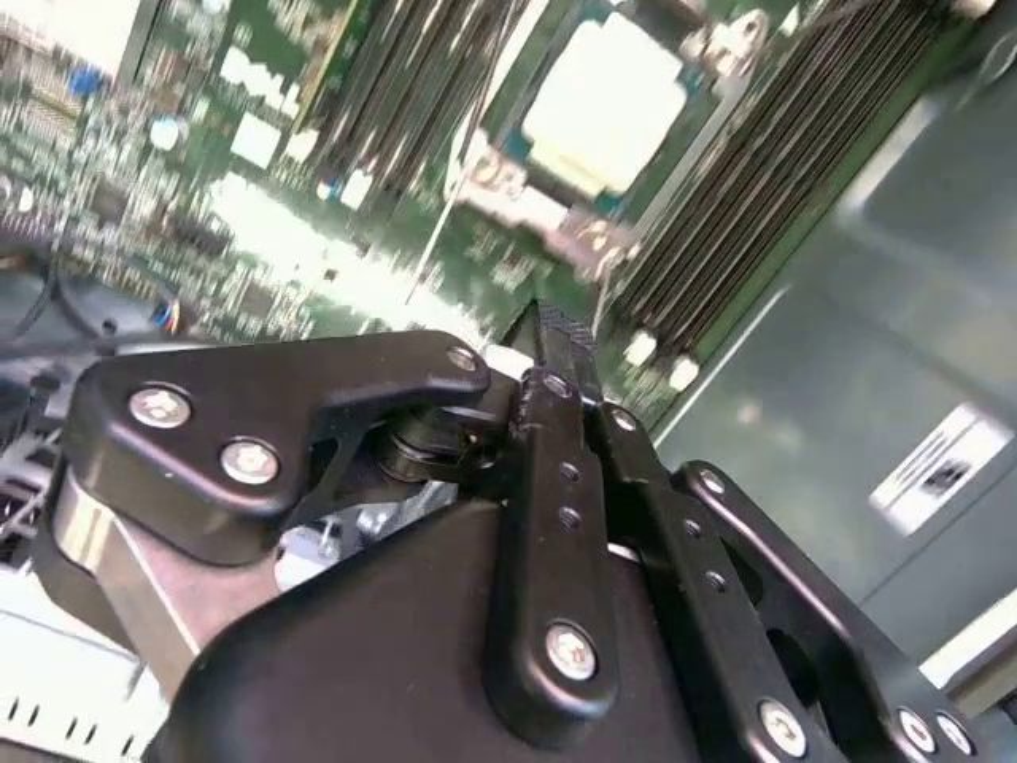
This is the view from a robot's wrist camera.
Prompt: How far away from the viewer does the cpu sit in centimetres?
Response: 20.7

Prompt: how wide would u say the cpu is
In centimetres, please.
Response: 4.4

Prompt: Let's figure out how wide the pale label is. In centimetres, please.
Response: 1.4

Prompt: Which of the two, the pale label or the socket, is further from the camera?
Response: socket

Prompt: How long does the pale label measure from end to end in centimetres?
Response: 3.3

